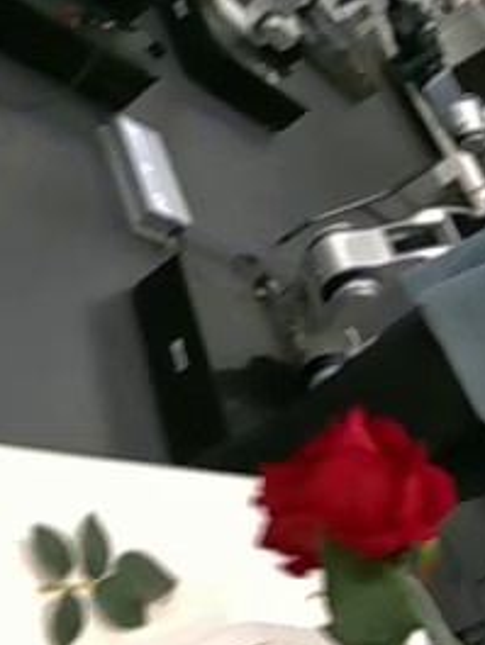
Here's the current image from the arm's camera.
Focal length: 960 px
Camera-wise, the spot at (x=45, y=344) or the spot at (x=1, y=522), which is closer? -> The spot at (x=1, y=522).
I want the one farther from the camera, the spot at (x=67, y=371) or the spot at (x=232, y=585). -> The spot at (x=67, y=371).
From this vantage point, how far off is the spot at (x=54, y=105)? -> ~277 centimetres.
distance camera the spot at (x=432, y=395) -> ~147 centimetres.
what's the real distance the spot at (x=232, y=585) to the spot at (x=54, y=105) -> ~217 centimetres.
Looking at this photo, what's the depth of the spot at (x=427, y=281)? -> ~151 centimetres.
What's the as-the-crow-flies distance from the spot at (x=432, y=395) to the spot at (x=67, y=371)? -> ~96 centimetres.
